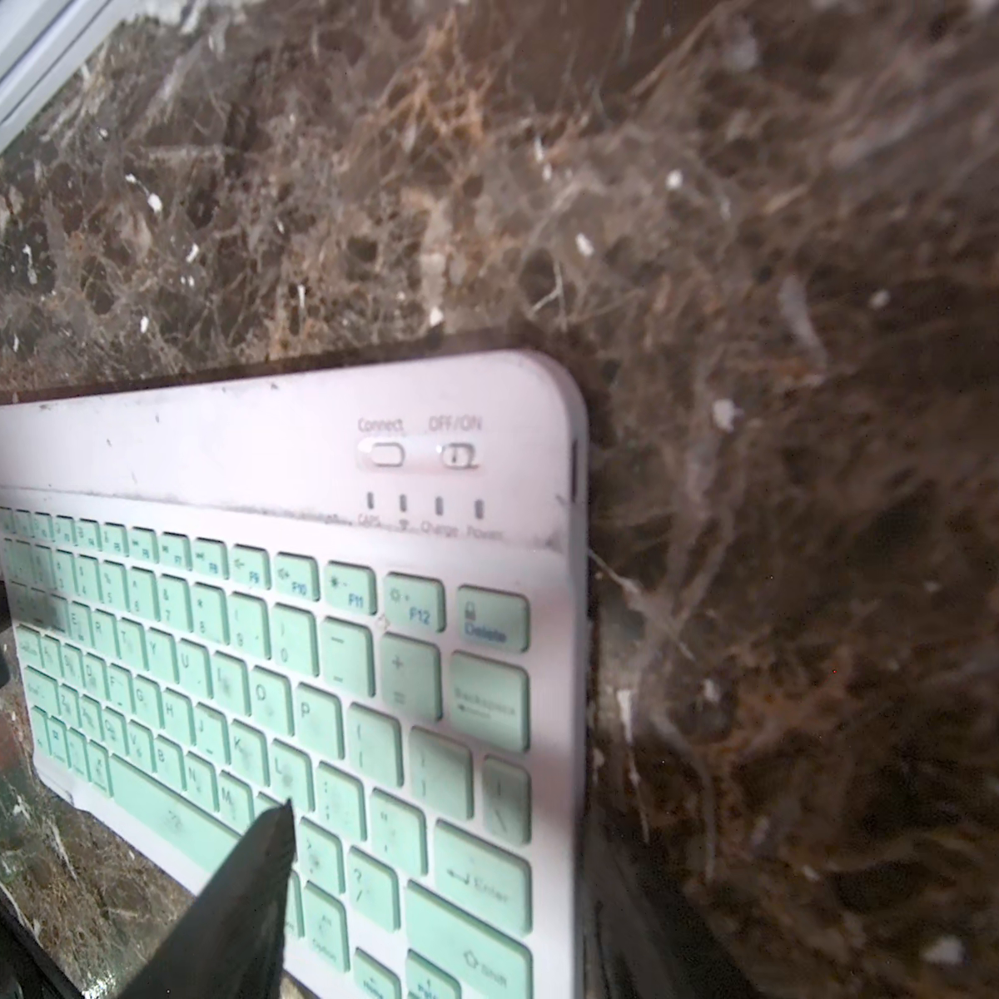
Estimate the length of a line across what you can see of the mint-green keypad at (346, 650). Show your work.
Physical size ≈ 1.4 cm
Endpoints: (345, 622), (349, 692)
Apparent size = √((349 - 345)² + (692 - 622)²) = 70 px
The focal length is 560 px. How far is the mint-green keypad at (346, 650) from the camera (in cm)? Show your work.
Depth = focal length × physical size / apparent size = 560 × 1.4 / 70 = 11.2 cm
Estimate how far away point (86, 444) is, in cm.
16.8
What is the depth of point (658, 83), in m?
0.073
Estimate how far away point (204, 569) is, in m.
0.139
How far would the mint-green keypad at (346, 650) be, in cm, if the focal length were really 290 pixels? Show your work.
Depth = focal length × physical size / apparent size = 290 × 1.4 / 70 = 5.8 cm
